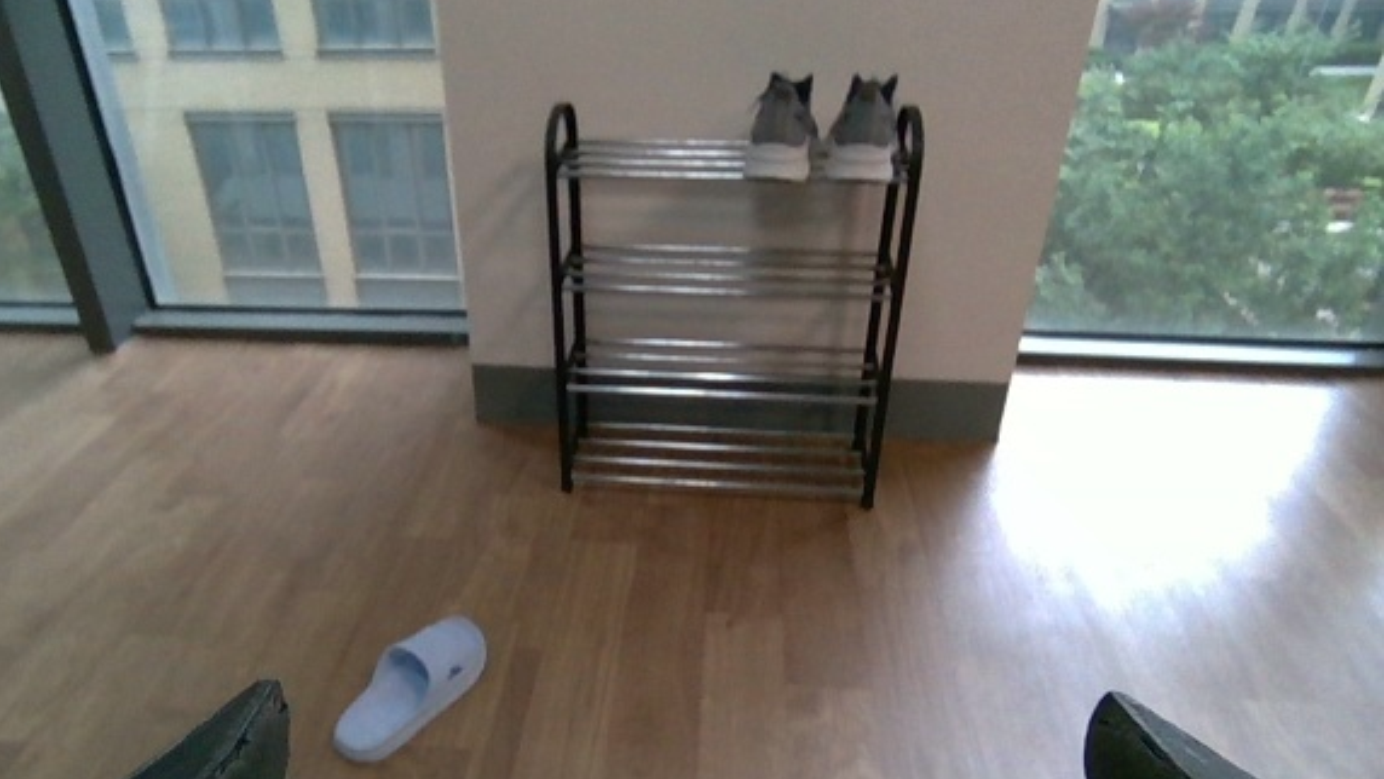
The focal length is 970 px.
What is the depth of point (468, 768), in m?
1.033
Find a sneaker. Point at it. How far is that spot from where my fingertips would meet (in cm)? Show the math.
Where the fingertips would meet: pixel (685, 716), depth ~ 10.0 cm
Sneaker: pixel (785, 131), depth ~ 132.8 cm
Forward = object depth - fingertip depth = 132.8 - 10.0 = 122.8 cm
Right of the fingertips ~ 23.4 cm
Down from the fingertips ~ -53.2 cm
Total distance = sqrt(forward**2 + right**2 + down**2) = sqrt(122.8**2 + 23.4**2 + (-53.2)**2) = 135.9 cm
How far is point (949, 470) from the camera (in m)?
1.559
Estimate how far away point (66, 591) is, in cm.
133.3
